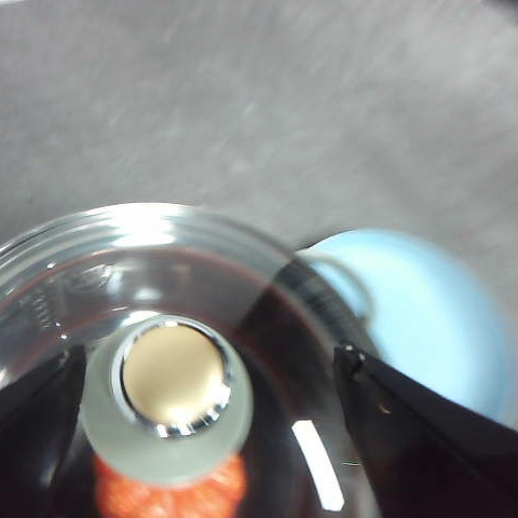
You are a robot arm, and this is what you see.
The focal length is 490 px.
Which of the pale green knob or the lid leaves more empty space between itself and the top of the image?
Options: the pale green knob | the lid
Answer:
the pale green knob
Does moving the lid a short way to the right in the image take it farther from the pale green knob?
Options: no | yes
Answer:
no
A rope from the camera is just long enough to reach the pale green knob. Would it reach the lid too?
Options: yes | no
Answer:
no
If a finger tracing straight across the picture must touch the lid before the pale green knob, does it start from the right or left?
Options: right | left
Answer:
left
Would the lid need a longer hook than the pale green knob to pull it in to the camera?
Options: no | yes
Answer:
yes
